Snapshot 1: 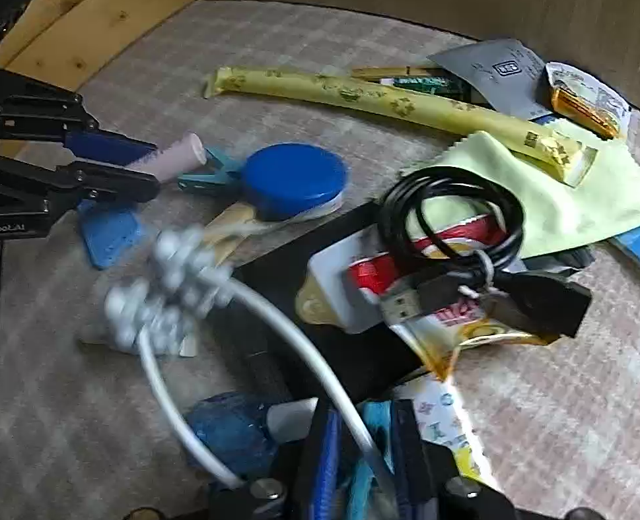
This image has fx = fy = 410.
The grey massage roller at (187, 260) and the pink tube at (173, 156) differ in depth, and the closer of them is the grey massage roller.
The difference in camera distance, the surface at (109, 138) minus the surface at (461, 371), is 6 centimetres.
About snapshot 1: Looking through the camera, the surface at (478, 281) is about 12 centimetres away.
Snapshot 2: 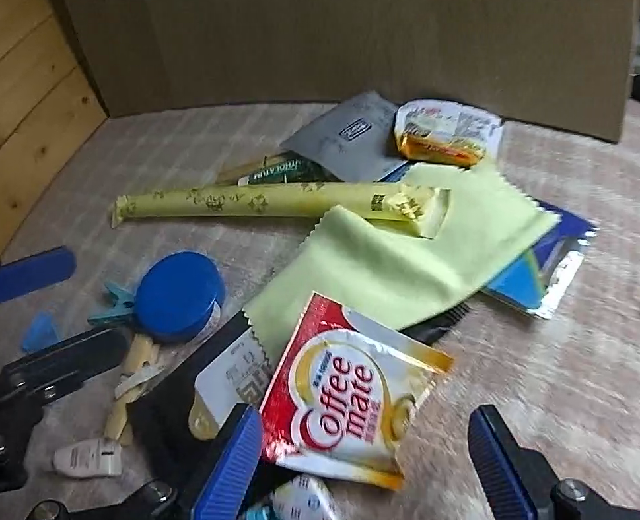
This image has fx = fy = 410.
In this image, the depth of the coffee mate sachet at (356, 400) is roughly 14 centimetres.
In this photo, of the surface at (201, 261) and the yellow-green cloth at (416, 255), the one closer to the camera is the yellow-green cloth at (416, 255).
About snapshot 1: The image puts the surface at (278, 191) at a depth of 18 centimetres.
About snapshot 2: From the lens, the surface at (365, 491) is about 13 centimetres away.
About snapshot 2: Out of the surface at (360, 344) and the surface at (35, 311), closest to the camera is the surface at (360, 344).
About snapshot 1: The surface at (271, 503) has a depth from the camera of 7 centimetres.
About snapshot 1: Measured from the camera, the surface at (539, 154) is 17 centimetres away.
